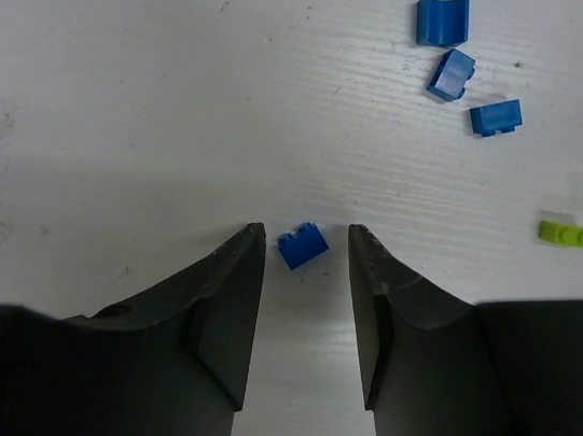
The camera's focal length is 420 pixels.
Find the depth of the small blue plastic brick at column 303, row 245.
14.8 cm
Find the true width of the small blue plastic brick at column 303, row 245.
1.7 cm
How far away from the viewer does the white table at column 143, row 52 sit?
14.3 cm
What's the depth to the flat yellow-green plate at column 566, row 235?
15.8 cm
